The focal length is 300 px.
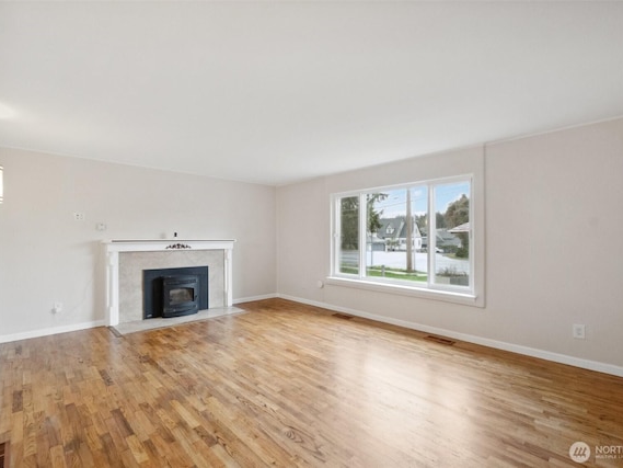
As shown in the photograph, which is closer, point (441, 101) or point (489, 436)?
point (489, 436)

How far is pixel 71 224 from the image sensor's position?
4.36 meters

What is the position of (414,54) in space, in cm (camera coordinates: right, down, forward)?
(63, -110, 184)

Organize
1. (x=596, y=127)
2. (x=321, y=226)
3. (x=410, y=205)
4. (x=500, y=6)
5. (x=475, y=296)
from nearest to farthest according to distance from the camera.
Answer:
(x=500, y=6) < (x=596, y=127) < (x=475, y=296) < (x=410, y=205) < (x=321, y=226)

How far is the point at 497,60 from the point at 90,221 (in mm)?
5190

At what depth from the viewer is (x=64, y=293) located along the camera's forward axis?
4.25 meters

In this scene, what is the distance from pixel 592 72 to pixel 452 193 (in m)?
2.07

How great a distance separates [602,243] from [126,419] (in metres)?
4.33

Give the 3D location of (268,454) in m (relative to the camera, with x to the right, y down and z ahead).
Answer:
(-0.25, 1.31, 1.82)

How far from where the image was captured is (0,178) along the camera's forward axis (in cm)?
273

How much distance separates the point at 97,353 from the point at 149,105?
9.00 feet

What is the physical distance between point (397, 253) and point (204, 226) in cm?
347

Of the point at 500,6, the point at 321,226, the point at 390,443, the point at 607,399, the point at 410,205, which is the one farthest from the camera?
the point at 321,226

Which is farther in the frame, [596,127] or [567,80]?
[596,127]

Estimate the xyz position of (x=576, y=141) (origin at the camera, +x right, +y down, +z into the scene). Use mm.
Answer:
(2660, -923, 2974)

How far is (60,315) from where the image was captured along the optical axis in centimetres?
424

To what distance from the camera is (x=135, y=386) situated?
2682mm

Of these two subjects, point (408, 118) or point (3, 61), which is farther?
point (408, 118)

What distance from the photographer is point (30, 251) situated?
4.03 metres

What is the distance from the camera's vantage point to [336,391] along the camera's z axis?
255 centimetres

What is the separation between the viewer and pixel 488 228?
11.8ft

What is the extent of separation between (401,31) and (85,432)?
3.16 m

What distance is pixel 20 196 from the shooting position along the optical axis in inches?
158
